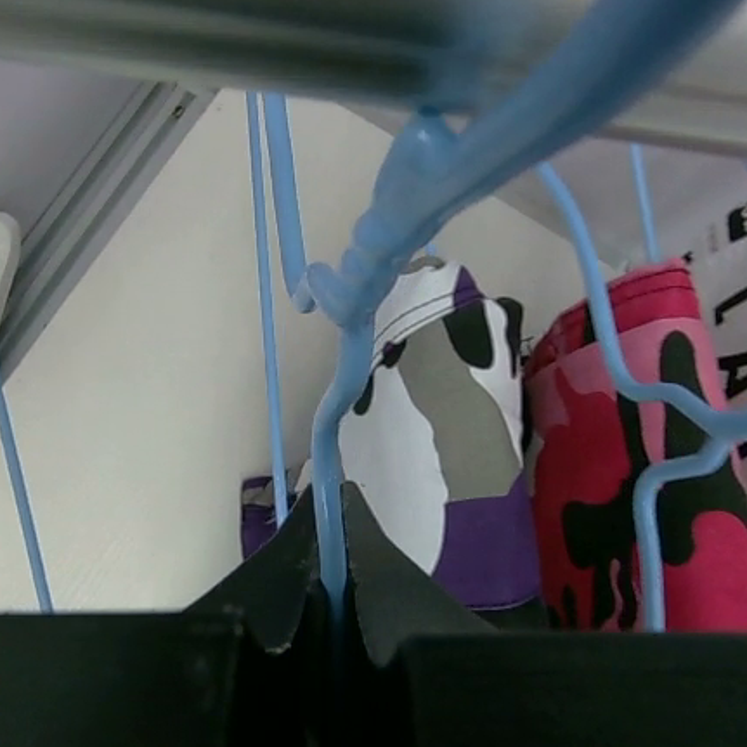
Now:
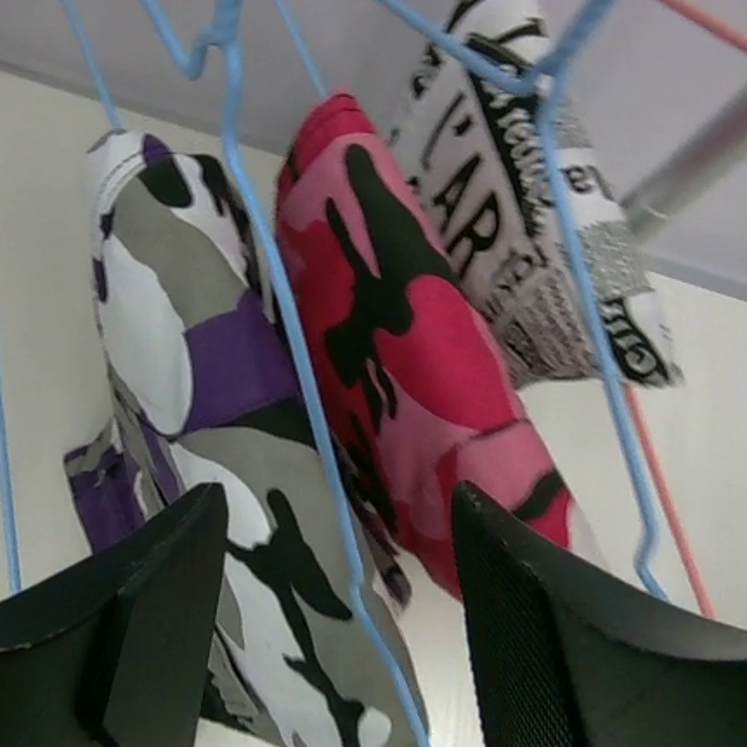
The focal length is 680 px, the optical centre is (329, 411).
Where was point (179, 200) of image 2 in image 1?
[480, 359]
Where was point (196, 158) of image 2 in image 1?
[503, 305]
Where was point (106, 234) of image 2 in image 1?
[388, 362]
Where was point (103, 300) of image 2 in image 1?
[357, 412]
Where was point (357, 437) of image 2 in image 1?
[565, 610]
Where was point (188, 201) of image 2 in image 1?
[488, 362]
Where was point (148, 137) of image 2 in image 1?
[462, 272]
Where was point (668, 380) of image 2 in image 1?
out of view
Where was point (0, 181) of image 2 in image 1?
[250, 182]
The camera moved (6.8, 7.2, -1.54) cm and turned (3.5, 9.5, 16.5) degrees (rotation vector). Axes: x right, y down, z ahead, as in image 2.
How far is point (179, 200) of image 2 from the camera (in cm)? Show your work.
Same point in image 1: (480, 359)
Lens distortion: small
With the camera's turn undone = (480, 359) rotated by (-3.5, -9.5, -16.5) degrees = (352, 377)
Parallax in y = 377 - 200 = 177 px
Pixels from centre = 377 - 411 = -34 px
Depth = (focal length * move down - pixels from centre * move ahead) / parallax = (680 * 7.2 - (-34) * (-1.54)) / 177 = (4896 - 52.36) / 177 = 4843.64 / 177 = 27.4 cm
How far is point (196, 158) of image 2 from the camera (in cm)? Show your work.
Same point in image 1: (503, 305)
Lens distortion: small
With the camera's turn undone = (503, 305) rotated by (-3.5, -9.5, -16.5) degrees = (357, 321)
Parallax in y = 321 - 158 = 163 px
Pixels from centre = 321 - 411 = -90 px
Depth = (focal length * move down - pixels from centre * move ahead) / parallax = (680 * 7.2 - (-90) * (-1.54)) / 163 = (4896 - 138.6) / 163 = 4757.4 / 163 = 29.2 cm
